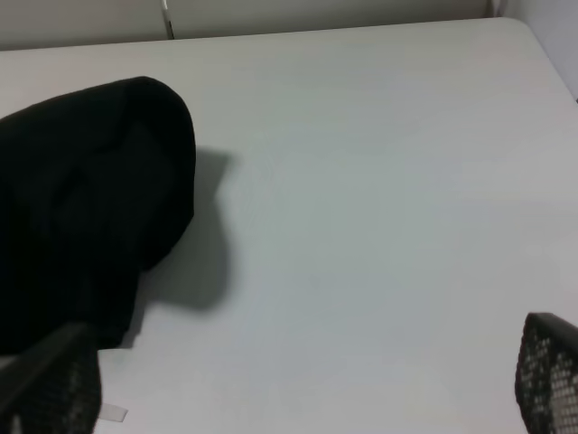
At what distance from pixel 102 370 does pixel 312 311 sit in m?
0.158

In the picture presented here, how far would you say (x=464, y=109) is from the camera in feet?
1.884

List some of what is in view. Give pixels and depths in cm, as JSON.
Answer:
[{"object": "shirt", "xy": [86, 208], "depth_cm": 40.3}]

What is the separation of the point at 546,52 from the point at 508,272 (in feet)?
1.070

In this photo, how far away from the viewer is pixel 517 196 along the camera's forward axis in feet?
1.618

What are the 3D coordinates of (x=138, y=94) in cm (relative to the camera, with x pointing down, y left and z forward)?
(-9.4, 11.6, 42.2)

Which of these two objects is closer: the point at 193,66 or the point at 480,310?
the point at 480,310

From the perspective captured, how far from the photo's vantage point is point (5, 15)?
2.270 ft

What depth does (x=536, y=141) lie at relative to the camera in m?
0.539

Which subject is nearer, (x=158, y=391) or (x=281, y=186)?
(x=158, y=391)

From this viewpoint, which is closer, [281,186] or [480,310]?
[480,310]

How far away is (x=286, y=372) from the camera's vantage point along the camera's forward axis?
1.292 feet

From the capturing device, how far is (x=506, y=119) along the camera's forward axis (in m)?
0.561

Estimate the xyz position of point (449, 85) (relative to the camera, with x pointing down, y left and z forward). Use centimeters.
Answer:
(-14.3, -17.2, 60.1)

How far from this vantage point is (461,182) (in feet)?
1.665

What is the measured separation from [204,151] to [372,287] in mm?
222

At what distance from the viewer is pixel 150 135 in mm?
440

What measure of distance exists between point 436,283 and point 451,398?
9.3 cm
